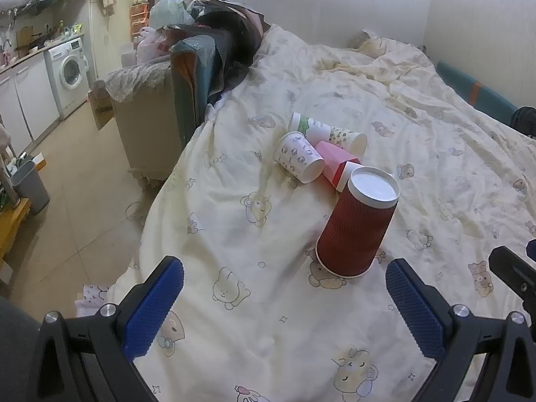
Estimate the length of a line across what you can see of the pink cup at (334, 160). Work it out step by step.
Real size ≈ 5.8 cm
Opposite edges: (323, 175), (343, 149)
Size in pixels = sqrt((343 - 323)^2 + (175 - 149)^2) = 33 px
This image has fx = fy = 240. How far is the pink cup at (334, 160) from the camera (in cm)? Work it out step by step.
Depth = focal length * real size / size in pixels = 240 * 5.8 / 33 = 42.2 cm
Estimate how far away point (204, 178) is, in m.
0.348
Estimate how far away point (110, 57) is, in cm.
207.8
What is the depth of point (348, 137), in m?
0.447
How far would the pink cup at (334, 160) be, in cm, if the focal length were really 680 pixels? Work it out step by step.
Depth = focal length * real size / size in pixels = 680 * 5.8 / 33 = 119.5 cm
